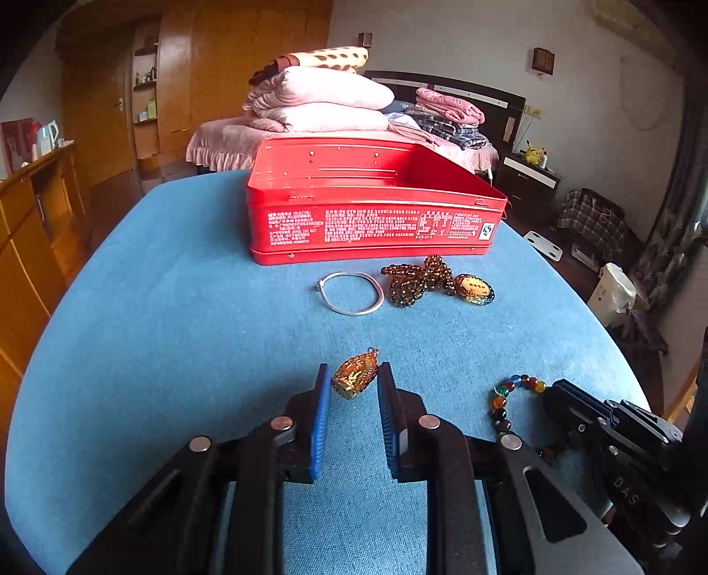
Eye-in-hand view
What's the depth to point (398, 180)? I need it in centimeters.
41.8 cm
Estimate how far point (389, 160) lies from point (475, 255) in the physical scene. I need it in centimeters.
23.0 cm
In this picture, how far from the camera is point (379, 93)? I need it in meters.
1.093 m
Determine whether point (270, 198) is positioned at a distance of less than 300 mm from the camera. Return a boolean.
true
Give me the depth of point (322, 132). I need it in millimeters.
1037 mm
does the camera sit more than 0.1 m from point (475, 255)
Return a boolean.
true
